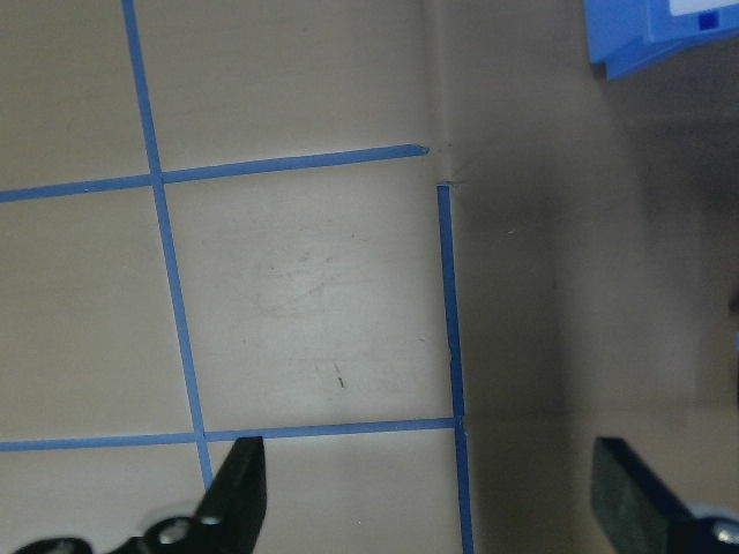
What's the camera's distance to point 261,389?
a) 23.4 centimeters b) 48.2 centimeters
b

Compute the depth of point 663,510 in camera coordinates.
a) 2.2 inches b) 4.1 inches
b

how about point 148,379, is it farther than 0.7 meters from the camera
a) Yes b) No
b

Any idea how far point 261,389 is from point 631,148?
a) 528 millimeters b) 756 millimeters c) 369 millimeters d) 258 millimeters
c

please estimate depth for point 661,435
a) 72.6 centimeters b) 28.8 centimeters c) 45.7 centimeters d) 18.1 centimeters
c

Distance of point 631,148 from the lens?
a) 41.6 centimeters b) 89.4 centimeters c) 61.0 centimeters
a

